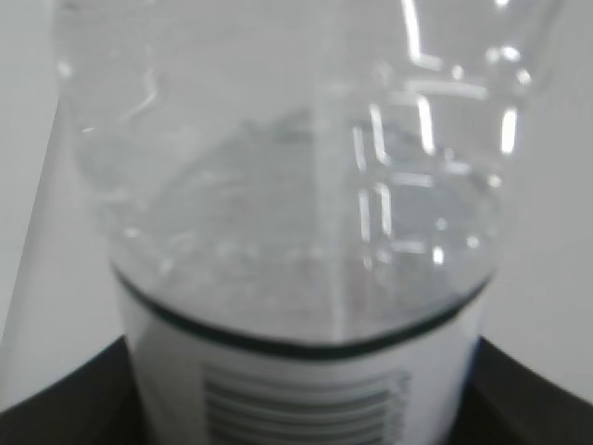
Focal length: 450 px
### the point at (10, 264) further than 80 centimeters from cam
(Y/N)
N

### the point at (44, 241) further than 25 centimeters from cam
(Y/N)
Y

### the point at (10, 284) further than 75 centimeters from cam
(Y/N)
N

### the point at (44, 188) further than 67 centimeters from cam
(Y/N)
N

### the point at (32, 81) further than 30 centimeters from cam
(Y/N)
Y

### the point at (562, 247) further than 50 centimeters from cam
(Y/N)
N

